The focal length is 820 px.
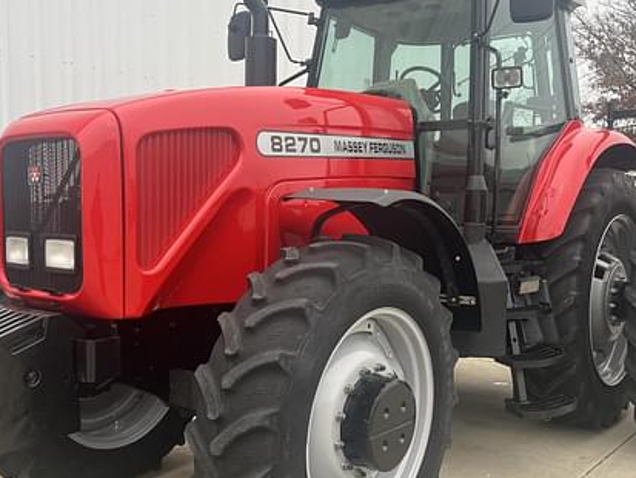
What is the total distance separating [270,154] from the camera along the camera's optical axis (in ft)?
10.6

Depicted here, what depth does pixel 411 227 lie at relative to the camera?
3487 millimetres

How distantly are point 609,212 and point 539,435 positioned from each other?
136cm

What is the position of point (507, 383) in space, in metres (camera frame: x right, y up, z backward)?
(1.42, -1.08, -6.13)

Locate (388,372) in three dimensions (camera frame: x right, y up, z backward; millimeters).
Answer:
(265, -499, -3058)

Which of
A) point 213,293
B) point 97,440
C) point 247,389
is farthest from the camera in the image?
point 97,440

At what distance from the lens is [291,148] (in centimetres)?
330

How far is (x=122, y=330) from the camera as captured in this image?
3333mm

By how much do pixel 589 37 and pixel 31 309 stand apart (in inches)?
979

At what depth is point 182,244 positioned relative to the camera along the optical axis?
9.78 ft

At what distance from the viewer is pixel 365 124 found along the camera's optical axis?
3661mm

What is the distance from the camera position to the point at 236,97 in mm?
3201

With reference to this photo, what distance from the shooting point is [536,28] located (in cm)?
454

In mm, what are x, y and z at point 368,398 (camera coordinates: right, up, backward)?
(179, -563, -2881)

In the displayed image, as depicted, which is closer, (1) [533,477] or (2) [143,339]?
(2) [143,339]

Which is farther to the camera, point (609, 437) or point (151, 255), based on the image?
point (609, 437)

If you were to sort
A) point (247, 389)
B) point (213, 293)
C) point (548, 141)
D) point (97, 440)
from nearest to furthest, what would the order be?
point (247, 389)
point (213, 293)
point (97, 440)
point (548, 141)

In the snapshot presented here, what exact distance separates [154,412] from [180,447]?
56cm

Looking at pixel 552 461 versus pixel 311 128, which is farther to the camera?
pixel 552 461

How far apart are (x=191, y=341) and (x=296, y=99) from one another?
112 centimetres

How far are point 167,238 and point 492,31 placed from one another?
2049 millimetres

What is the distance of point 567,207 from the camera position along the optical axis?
4261 mm

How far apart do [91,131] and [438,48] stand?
6.34 feet
